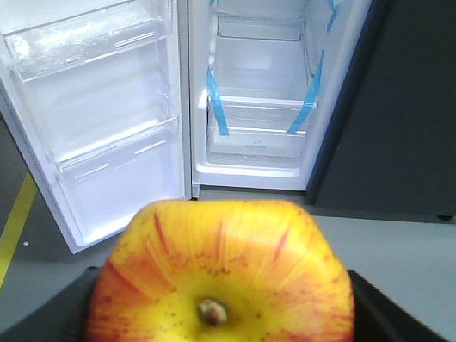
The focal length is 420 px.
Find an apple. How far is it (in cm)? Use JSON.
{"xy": [220, 294], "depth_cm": 8.6}
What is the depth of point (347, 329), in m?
0.084
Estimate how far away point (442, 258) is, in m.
1.260
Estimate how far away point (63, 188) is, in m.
0.933
